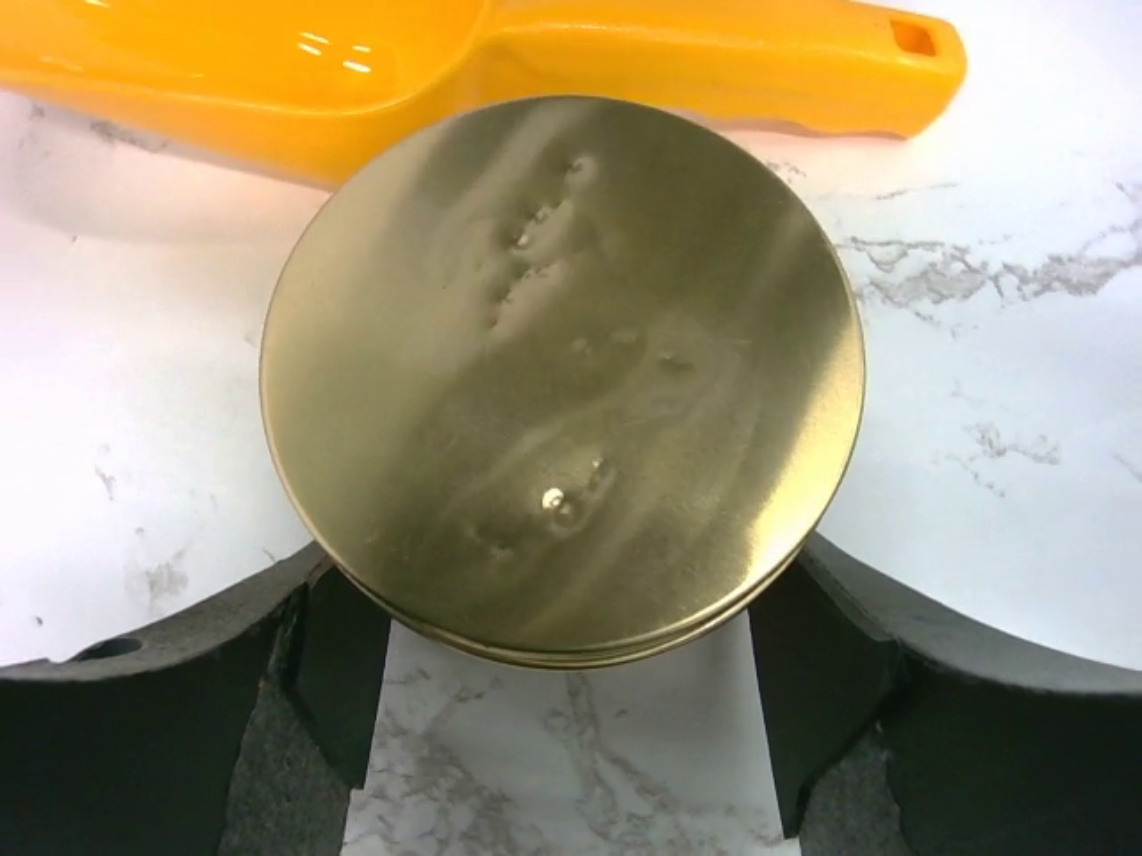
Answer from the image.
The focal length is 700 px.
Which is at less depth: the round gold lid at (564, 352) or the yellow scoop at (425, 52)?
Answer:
Should be the round gold lid.
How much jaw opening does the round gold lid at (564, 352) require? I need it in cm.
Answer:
I'd say 8 cm.
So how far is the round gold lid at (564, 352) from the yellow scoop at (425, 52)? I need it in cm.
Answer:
roughly 10 cm
